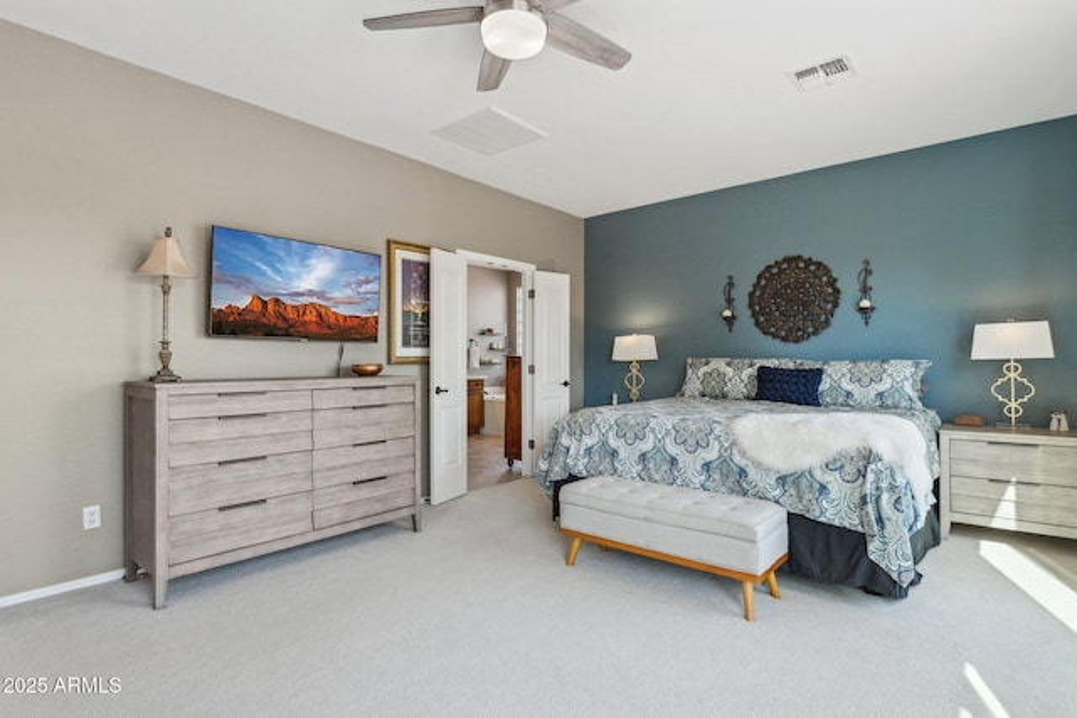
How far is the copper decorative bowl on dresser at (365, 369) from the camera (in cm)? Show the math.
Edges: (350, 368), (383, 368)
Real size ≈ 22.2 cm
Size in the image = 383 − 350 = 33 px
Focal length ≈ 560 px
Depth = focal length × real size ÷ size in the image = 560 × 22.2 ÷ 33 = 376.7 cm
